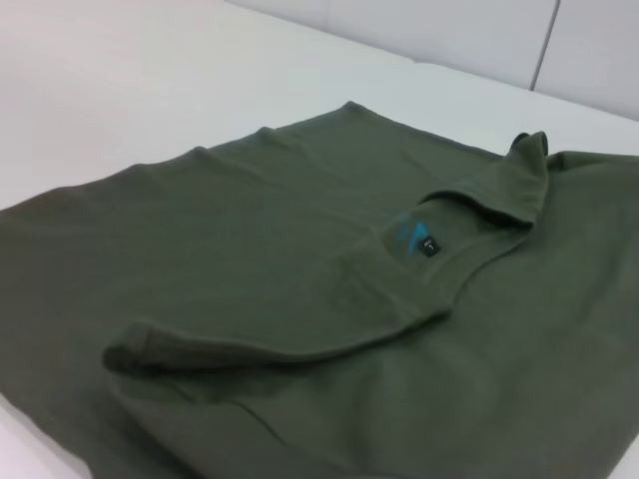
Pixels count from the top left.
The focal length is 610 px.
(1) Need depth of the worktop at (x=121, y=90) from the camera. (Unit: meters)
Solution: Around 0.657 meters.
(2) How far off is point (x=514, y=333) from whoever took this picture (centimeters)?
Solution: Approximately 36.1 centimeters.
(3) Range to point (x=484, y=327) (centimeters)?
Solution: The camera is 36.3 centimeters from point (x=484, y=327).
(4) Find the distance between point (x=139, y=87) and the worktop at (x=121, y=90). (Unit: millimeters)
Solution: That's roughly 24 millimeters.
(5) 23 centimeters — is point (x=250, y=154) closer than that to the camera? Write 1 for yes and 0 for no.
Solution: 0
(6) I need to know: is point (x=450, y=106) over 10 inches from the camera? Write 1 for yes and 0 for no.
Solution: 1
